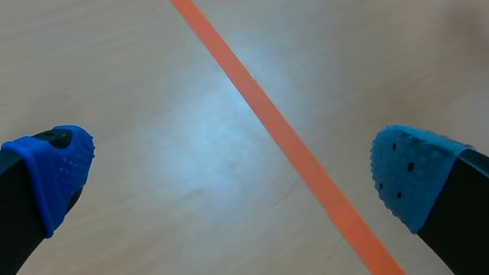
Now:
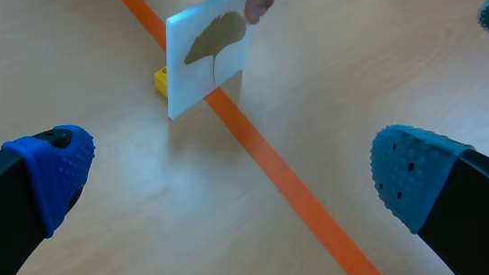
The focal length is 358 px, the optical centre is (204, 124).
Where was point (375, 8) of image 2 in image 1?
[430, 16]
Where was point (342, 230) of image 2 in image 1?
[382, 246]
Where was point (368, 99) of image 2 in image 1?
[418, 111]
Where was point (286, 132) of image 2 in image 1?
[328, 140]
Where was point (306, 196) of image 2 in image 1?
[345, 207]
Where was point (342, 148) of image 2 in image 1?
hidden
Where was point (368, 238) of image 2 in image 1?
[410, 257]
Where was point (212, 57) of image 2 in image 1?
moved
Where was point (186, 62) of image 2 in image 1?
moved
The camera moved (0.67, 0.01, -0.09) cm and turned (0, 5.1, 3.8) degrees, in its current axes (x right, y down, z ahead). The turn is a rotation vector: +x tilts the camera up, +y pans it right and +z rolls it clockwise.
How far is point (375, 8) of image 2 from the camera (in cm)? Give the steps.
Match in image 1: (430, 16)
Lens distortion: small
Corrected for the turn = (430, 16) rotated by (0, -5.1, -3.8) degrees = (381, 8)
Parallax in x = 381 - 375 = 6 px, too small to triangulate
Estimated depth ≈ 37.0 cm
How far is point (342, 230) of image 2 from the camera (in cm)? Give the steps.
Match in image 1: (382, 246)
Lens distortion: small
Corrected for the turn = (382, 246) rotated by (0, -5.1, -3.8) degrees = (351, 231)
Parallax in x = 351 - 342 = 9 px, too small to triangulate
Estimated depth ≈ 25.6 cm
